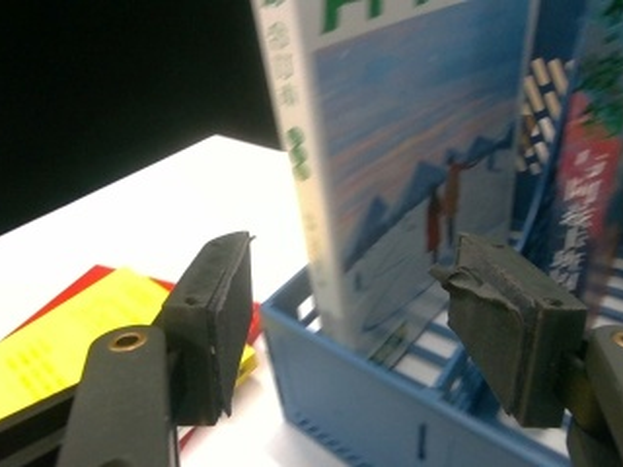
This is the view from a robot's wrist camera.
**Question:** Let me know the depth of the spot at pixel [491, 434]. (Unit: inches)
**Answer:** 5.2 in

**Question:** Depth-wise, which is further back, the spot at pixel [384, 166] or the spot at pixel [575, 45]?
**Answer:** the spot at pixel [575, 45]

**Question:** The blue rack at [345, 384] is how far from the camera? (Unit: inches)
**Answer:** 6.9 in

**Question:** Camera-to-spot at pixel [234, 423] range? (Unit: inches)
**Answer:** 9.6 in

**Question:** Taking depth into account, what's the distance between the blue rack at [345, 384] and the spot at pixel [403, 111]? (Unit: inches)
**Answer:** 4.8 in

